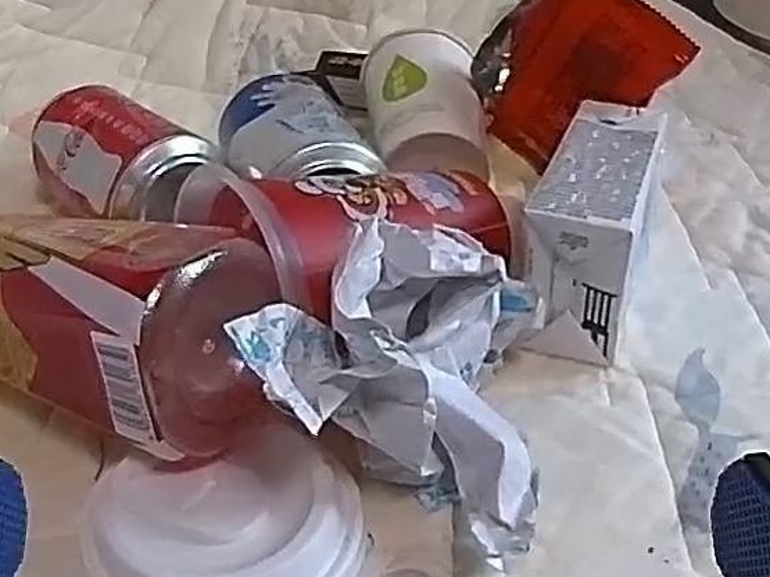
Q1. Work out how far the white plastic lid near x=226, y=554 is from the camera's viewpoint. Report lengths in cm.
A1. Around 23.8cm.

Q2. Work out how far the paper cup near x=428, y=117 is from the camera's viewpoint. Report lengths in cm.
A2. Around 39.5cm.

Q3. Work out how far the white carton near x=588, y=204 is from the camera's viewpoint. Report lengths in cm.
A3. Around 30.4cm.

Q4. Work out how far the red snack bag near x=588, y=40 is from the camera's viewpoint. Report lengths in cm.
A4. Around 37.6cm.

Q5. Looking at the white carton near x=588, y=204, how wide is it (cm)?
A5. Around 4.4cm.

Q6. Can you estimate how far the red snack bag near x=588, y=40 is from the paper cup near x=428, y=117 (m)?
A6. Around 0.083m.

